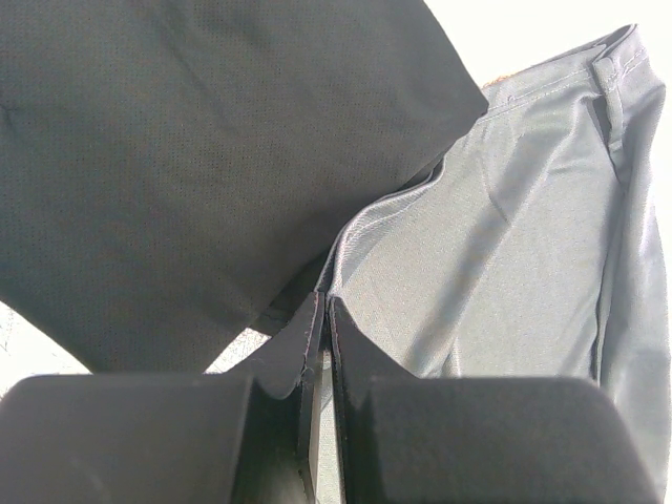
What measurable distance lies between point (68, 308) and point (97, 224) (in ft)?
0.114

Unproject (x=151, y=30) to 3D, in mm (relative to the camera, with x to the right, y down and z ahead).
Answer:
(-70, -89, 162)

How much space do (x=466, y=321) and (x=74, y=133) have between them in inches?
9.99

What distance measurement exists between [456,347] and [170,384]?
28.1 centimetres

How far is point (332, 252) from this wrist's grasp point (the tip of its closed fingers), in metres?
0.062

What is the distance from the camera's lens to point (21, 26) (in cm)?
14.6

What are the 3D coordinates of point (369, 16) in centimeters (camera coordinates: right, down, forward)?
(1.9, -11.0, 18.8)

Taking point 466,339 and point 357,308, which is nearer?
point 357,308

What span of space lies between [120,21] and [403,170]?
0.137 meters

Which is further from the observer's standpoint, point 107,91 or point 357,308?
point 357,308

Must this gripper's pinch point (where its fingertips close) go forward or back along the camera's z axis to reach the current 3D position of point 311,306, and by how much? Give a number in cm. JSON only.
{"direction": "back", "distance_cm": 2.0}

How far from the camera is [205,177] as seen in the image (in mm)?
178

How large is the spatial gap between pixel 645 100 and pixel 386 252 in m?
0.246

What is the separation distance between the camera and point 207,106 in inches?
6.84

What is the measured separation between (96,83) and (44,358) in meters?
0.136

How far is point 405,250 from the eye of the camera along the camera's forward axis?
26.4cm

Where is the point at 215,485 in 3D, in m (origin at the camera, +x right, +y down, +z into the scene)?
(-0.008, 0.016, 0.029)

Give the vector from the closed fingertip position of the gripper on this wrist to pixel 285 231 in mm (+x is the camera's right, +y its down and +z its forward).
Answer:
(-19, -30, 48)

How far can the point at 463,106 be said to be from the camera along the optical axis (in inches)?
8.11

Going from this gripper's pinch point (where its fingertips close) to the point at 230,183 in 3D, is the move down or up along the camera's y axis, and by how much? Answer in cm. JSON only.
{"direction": "up", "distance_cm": 5.0}

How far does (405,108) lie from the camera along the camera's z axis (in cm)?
19.9

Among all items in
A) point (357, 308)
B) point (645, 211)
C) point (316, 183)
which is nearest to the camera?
point (316, 183)

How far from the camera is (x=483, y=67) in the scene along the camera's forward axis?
266 mm

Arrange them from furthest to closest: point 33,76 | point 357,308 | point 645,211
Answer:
point 645,211 → point 357,308 → point 33,76

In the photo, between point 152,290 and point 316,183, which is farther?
point 316,183

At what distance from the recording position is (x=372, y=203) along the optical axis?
21.1 cm

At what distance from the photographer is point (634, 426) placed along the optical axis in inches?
14.20
